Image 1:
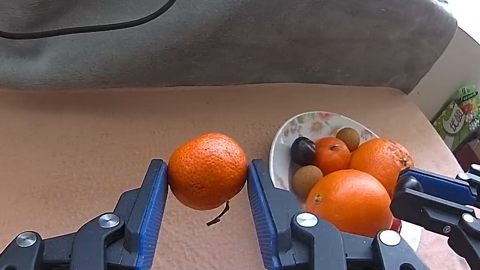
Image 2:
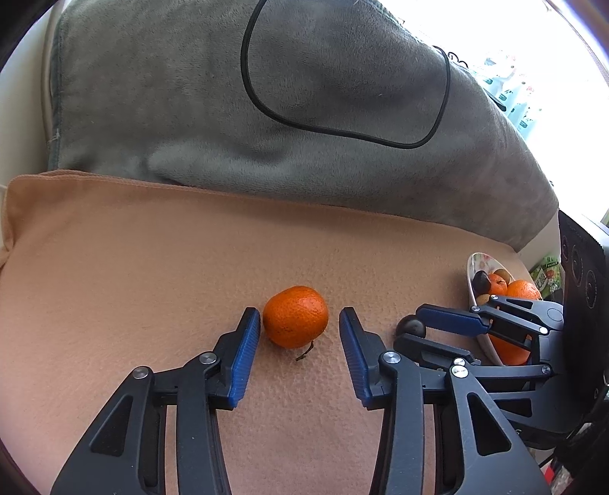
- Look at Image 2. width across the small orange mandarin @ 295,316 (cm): 3.3
